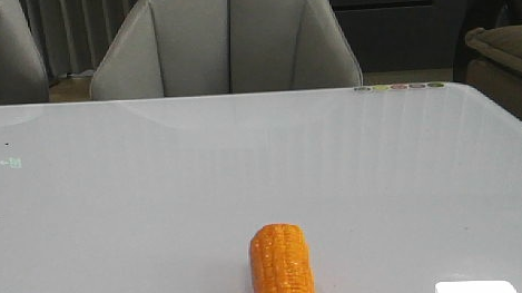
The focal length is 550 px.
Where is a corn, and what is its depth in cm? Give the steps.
Location: (285, 279)
Edges: (254, 292), (314, 284)
Size in pixels = √((314 − 254)² + (292 − 284)²) = 61 px
True size ≈ 4.1 cm
Depth = focal length × true size ÷ size in pixels = 550 × 4.1 ÷ 61 = 37.0 cm
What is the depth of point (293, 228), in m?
0.413
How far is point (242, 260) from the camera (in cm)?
45.9
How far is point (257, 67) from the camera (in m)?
1.025
